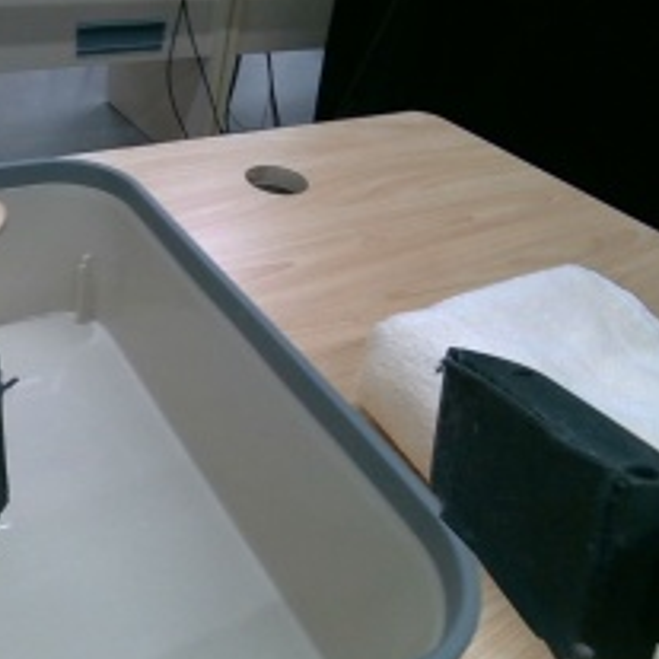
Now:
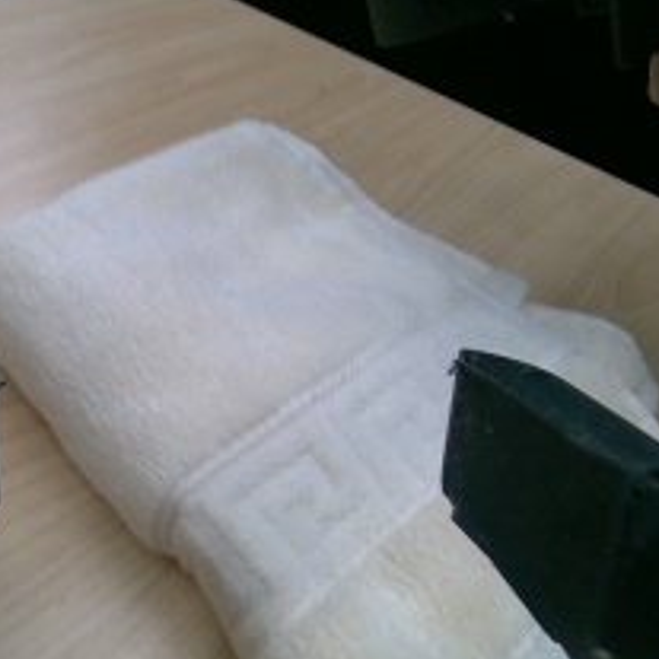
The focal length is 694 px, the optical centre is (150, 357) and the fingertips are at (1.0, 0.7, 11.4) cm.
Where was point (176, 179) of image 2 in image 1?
[527, 304]
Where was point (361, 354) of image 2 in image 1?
out of view
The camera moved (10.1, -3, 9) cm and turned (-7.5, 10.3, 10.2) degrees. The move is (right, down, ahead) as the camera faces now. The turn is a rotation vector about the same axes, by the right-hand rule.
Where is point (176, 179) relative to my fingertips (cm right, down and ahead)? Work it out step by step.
In image 1: (527, 304)
Lens distortion: small
Corrected for the turn = (527, 304) rotated by (7.5, -10.3, -10.2) degrees = (364, 166)
Shift in x = 364 - 176 = 188 px
Pixels from centre = 364 - 150 = 214 px
Depth = (focal length * move right - pixels from centre * move ahead) / shift = (694 * 10.1 - 214 * 9) / 188 = (7009.4 - 1926) / 188 = 5083.4 / 188 = 27.0 cm
Right of the camera = (x - centre x) * depth / focal length = (176 - 150) * 27.0 / 694 = 1.0 cm
Down from the camera = (y - centre y) * depth / focal length = (179 - 357) * 27.0 / 694 = -6.9 cm
From the fingertips = (right, down, depth) - fingertips = (1.0, -6.9, 27.0) - (1.0, 0.7, 11.4) = (0.0, -7.6, 15.6) cm
Between the fingers? no
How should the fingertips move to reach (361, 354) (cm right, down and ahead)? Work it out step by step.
In image 1: out of view, so can't triangulate
Estimated depth ≈ 21.6 cm
Right of the camera = (x - centre x) * depth / focal length = (361 - 150) * 21.6 / 694 = 6.6 cm
Down from the camera = (y - centre y) * depth / focal length = (354 - 357) * 21.6 / 694 = -0.1 cm
From the fingertips = (right, down, depth) - fingertips = (6.6, -0.1, 21.6) - (1.0, 0.7, 11.4) = (5.6, -0.8, 10.2) cm
Between the fingers? no
